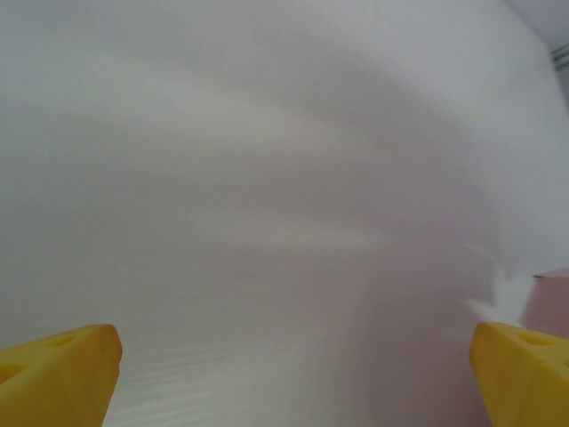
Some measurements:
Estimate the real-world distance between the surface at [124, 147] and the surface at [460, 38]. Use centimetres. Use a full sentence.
The surface at [460, 38] lies at a distance from the surface at [124, 147] of about 44.7 cm.
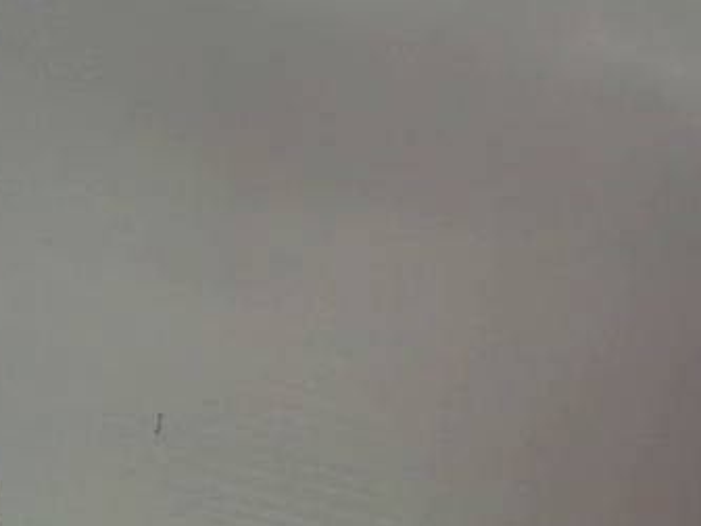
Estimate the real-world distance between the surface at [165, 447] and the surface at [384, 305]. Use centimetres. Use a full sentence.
The surface at [384, 305] lies at a distance from the surface at [165, 447] of about 7.7 cm.
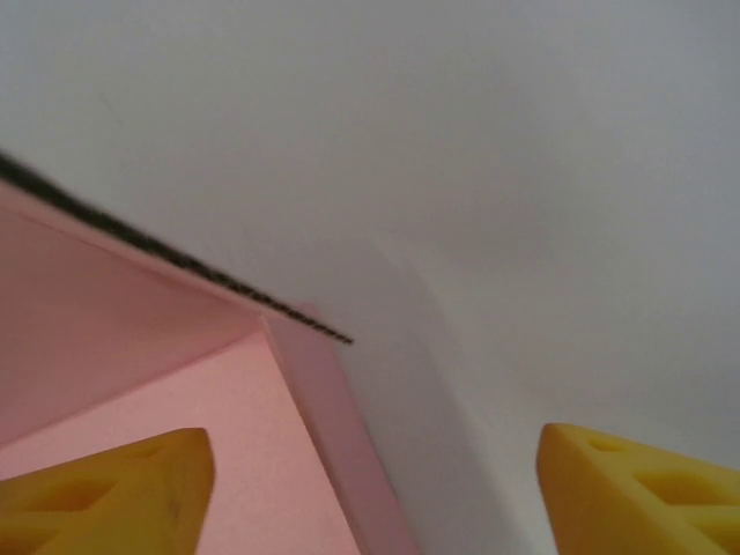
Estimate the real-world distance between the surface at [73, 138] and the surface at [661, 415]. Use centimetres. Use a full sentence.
The surface at [661, 415] lies at a distance from the surface at [73, 138] of about 19.8 cm.
